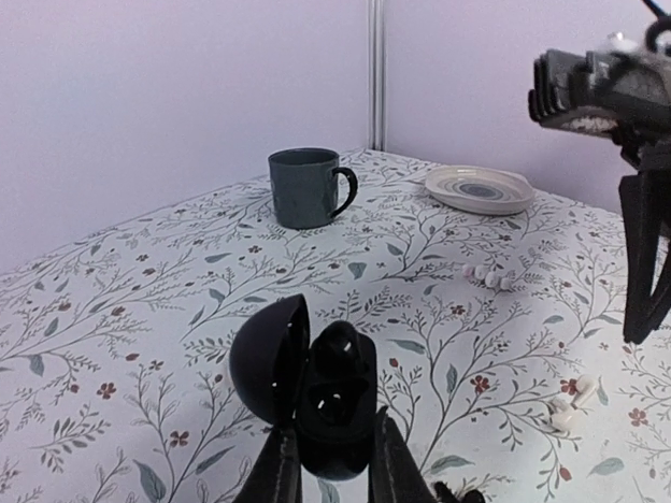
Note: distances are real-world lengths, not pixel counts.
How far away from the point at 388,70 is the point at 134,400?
83.4cm

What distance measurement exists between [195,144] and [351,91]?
396mm

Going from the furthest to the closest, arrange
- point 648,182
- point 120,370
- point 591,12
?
point 591,12 > point 120,370 > point 648,182

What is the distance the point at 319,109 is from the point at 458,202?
382mm

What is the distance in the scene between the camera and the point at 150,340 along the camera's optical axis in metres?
0.280

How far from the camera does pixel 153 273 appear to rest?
0.375m

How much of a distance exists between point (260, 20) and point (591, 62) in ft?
2.038

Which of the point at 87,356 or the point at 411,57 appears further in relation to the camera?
the point at 411,57

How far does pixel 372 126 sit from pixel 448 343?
0.699 m

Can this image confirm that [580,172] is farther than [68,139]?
Yes

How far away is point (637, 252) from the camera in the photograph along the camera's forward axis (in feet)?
0.428

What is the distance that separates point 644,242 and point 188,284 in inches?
14.75

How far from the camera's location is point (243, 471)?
7.22 inches

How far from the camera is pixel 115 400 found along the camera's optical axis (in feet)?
0.721

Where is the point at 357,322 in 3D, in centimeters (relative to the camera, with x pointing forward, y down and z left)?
(30.6, 6.0, -1.9)

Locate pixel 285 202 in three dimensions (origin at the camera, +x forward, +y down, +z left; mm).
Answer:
(451, -61, 62)

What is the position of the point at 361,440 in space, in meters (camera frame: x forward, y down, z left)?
(0.078, 0.044, -0.006)

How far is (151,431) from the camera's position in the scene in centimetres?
20.2

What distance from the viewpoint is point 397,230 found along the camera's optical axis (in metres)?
0.462

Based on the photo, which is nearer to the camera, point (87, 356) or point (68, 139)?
point (87, 356)

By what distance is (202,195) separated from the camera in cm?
59.3

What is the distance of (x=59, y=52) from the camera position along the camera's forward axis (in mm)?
339

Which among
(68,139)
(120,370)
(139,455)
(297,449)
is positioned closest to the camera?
(297,449)
